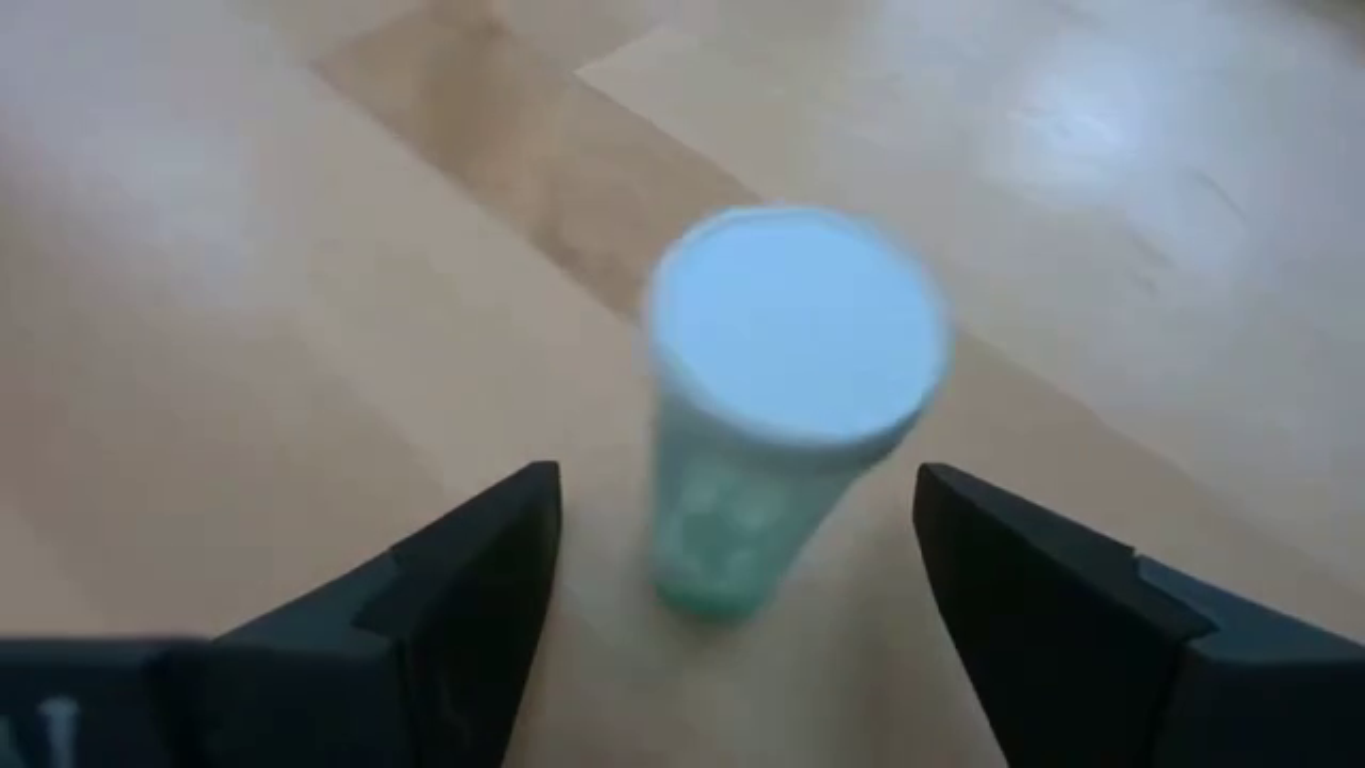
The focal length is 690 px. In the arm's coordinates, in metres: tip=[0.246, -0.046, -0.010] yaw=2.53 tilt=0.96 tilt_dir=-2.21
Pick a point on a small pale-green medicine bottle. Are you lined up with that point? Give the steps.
Small pale-green medicine bottle: pixel (783, 406)
Going straight down, the gripper lands at: (745, 498)
Error right in the picture ≈ -0.003 m
Error up in the picture ≈ -0.017 m (as if seen from straight overhead; perspective puts the point's pixel above the landing spot)
Picture right, in the arm's axes = (cos(yaw), sin(yaw)) = (cos(2.53), sin(2.53)) = (-0.819, 0.574)
Picture up, in the arm's axes = (-sin(yaw), cos(yaw)) = (-0.574, -0.819)
Move = error right × picture right + error up × picture up = -0.003 × (-0.819, 0.574) + (-0.017) × (-0.574, -0.819) = (0.012, 0.012) m
Target = tip + move = (0.246, -0.046) + (0.012, 0.012) = (0.258, -0.034) m
Distance to move = √(0.012² + 0.012²) = 0.017 m
Lined up (within 0.02 m)? 0.017 < 0.02, so yes
